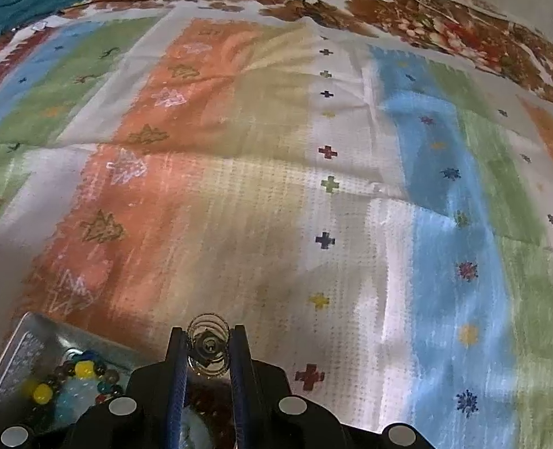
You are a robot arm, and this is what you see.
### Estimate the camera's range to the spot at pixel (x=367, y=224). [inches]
Approx. 11.7 in

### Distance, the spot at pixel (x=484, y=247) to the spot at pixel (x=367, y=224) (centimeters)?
Approx. 13.0 cm

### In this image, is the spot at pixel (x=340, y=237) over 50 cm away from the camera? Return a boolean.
False

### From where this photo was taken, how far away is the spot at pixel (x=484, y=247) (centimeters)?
Approx. 30.5 cm

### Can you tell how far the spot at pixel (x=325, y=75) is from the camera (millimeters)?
Approx. 453 mm

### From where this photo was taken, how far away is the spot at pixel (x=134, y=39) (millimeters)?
Approx. 486 mm

